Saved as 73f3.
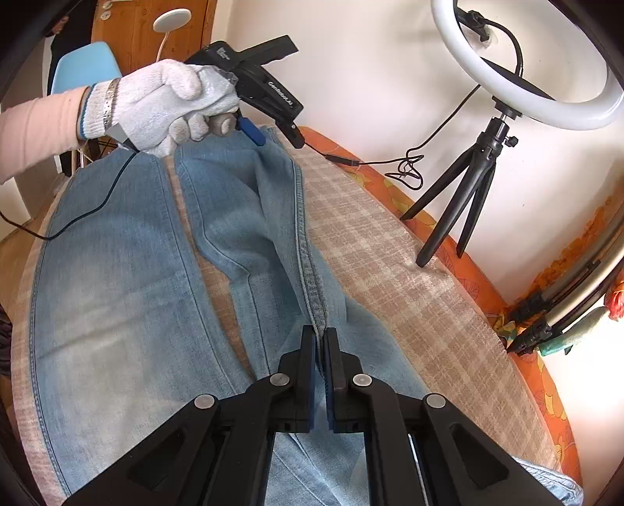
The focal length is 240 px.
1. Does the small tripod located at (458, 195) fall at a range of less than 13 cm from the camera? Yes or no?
No.
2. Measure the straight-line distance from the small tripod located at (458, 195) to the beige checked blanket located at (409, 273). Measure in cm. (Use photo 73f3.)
10.8 cm.
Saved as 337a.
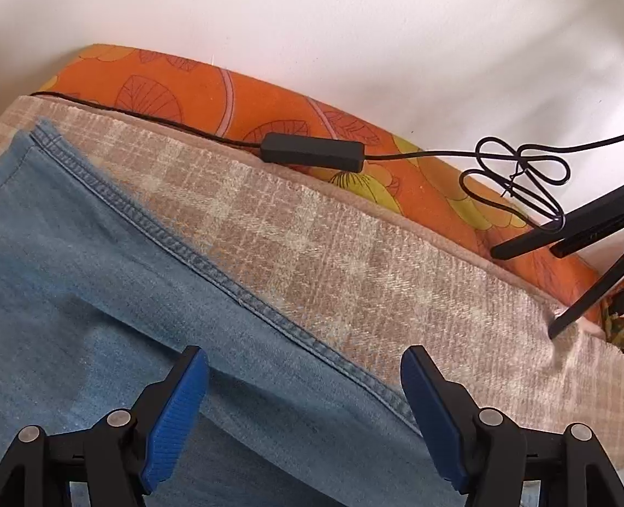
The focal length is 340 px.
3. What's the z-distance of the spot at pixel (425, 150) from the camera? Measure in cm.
26.3 cm.
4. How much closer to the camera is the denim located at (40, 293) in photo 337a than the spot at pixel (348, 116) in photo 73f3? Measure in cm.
31.5 cm.
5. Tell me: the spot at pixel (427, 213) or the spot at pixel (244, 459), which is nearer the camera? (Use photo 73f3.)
The spot at pixel (244, 459).
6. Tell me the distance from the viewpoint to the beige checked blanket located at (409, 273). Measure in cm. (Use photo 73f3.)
26.3 cm.
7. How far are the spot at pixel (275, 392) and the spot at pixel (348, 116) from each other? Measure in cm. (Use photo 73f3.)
54.2 cm.
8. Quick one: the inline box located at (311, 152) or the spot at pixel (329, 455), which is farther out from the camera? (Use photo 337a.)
The inline box located at (311, 152).
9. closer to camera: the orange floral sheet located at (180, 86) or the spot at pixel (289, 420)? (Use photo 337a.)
The spot at pixel (289, 420).
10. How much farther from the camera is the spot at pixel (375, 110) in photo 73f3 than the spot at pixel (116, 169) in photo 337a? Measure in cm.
21.3 cm.
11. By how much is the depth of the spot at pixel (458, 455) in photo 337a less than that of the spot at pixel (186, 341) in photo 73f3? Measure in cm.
9.9 cm.
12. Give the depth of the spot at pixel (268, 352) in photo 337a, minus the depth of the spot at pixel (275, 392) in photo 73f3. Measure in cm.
7.9 cm.
